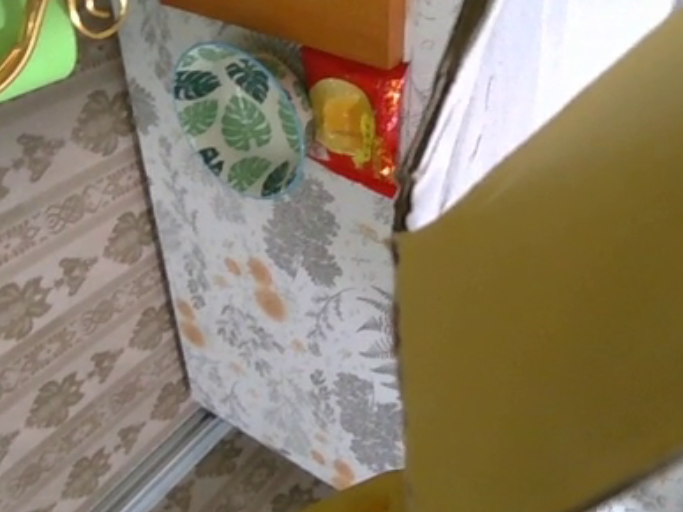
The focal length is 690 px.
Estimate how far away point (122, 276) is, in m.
0.75
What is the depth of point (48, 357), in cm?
70.5
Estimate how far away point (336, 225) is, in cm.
58.7
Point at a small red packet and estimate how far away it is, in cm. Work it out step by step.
Pixel: (353, 96)
Endpoints: (315, 119), (400, 127)
Size in pixels = sqrt((400 - 315)^2 + (127 - 119)^2) = 85 px
Physical size: about 6.4 cm
Depth = focal length * physical size / size in pixels = 690 * 6.4 / 85 = 52.0 cm
